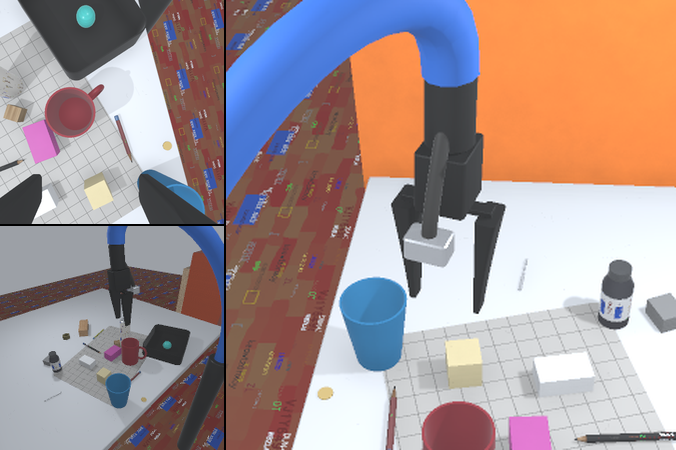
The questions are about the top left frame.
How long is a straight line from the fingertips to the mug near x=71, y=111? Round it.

0.24m.

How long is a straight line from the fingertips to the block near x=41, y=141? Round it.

0.22m.

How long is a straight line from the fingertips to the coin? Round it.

0.29m.

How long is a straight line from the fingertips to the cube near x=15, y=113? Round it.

0.26m.

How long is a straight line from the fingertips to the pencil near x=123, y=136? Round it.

0.24m.

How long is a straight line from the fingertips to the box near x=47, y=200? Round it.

0.25m.

